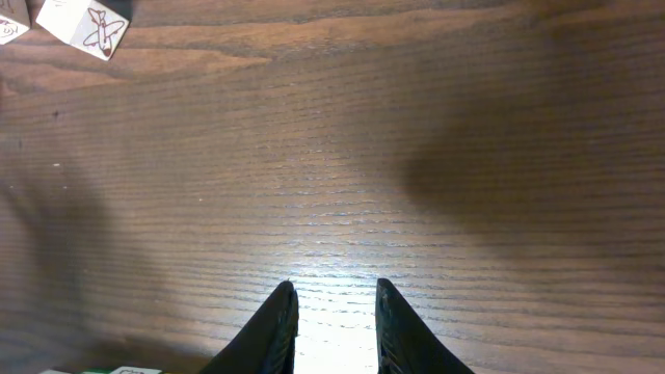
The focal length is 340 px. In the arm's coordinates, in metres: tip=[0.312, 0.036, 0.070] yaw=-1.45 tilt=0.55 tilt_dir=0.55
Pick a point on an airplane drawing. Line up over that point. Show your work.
Airplane drawing: at (107, 30)
Spot straight below the gripper: (368, 263)
Offset right in the picture ≈ -0.162 m
Offset up in the picture ≈ 0.137 m
Picture right, in the arm's axes = (cos(yaw), sin(yaw)) = (cos(-1.45), sin(-1.45)) = (0.121, -0.993)
Picture up, in the arm's axes = (-sin(yaw), cos(yaw)) = (0.993, 0.121)
Move = offset right · picture right + offset up · picture up = -0.162 · (0.121, -0.993) + 0.137 · (0.993, 0.121) = (0.116, 0.177) m
New position = tip + move = (0.312, 0.036) + (0.116, 0.177) = (0.428, 0.213) m
Distance to move = √(0.116² + 0.177²) = 0.212 m
Lined up before moving (within 0.02 m)? 0.212 ≥ 0.02, so no
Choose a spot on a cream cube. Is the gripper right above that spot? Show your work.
Cream cube: at (84, 24)
Spot straight below the gripper: (368, 263)
Offset right in the picture ≈ -0.162 m
Offset up in the picture ≈ 0.134 m
Picture right, in the arm's axes = (cos(yaw), sin(yaw)) = (cos(-1.45), sin(-1.45)) = (0.121, -0.993)
Picture up, in the arm's axes = (-sin(yaw), cos(yaw)) = (0.993, 0.121)
Move = offset right · picture right + offset up · picture up = -0.162 · (0.121, -0.993) + 0.134 · (0.993, 0.121) = (0.113, 0.177) m
New position = tip + move = (0.312, 0.036) + (0.113, 0.177) = (0.425, 0.213) m
Distance to move = √(0.113² + 0.177²) = 0.210 m
Lined up (within 0.02 m)? 0.210 ≥ 0.02, so no
